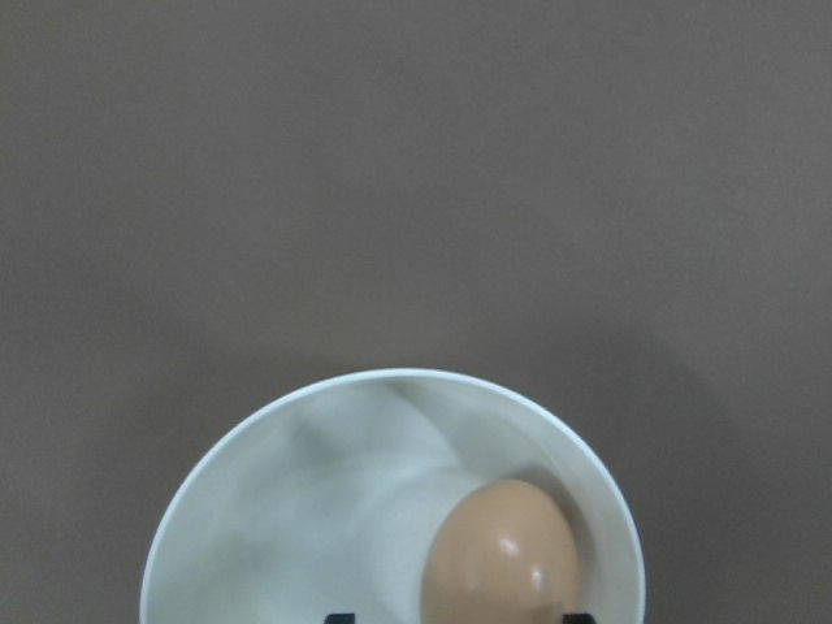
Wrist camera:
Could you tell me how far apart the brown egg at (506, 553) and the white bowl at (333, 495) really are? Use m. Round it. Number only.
0.06
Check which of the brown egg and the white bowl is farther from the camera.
white bowl
